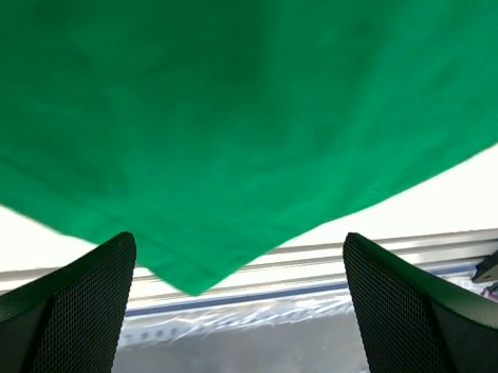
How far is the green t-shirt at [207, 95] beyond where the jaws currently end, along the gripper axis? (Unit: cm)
Something like 2.8 cm.
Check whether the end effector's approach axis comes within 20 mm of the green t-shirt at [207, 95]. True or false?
false
